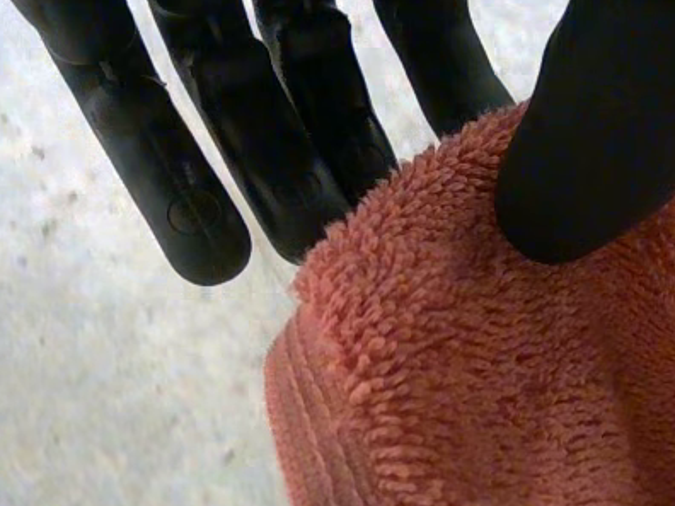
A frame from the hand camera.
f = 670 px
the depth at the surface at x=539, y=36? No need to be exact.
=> 0.83 m
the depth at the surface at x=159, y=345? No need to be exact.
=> 0.64 m
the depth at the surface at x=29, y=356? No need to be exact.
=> 0.62 m
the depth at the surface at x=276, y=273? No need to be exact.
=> 0.68 m
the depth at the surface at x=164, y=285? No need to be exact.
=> 0.66 m
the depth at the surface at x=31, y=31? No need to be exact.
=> 0.76 m
